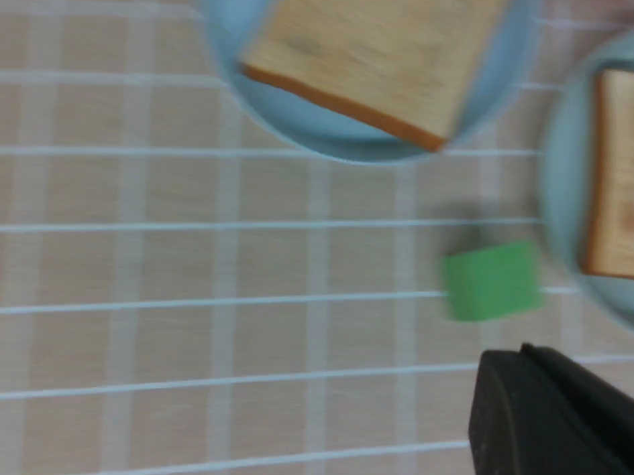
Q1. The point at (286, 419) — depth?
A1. 306 mm.

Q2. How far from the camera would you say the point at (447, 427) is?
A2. 326 mm.

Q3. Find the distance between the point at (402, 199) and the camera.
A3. 337 mm.

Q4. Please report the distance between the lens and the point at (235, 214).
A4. 316 mm.

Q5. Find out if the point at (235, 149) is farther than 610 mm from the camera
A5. No.

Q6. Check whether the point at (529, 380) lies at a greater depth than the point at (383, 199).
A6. No.

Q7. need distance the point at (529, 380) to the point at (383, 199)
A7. 235 mm.

